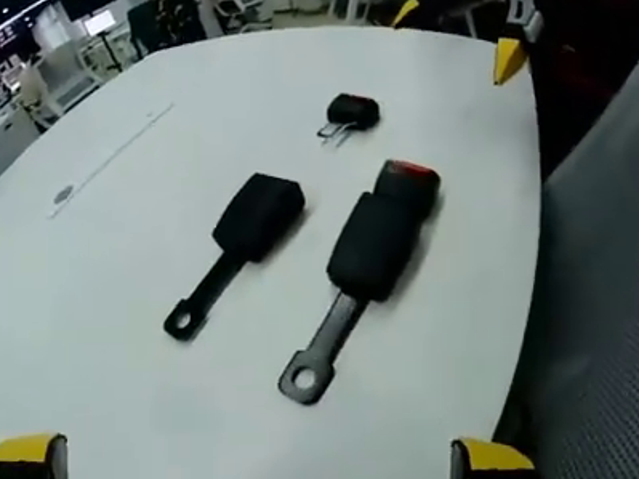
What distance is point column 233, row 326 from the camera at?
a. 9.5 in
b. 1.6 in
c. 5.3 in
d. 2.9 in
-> a
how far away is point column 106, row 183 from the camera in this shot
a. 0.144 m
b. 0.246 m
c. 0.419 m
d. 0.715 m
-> c
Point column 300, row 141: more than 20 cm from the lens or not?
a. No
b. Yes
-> b
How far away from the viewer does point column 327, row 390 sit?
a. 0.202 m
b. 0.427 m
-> a
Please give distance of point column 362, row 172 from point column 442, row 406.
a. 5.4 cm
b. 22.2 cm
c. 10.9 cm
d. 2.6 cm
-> b
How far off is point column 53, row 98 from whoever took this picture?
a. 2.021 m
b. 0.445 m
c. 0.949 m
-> a
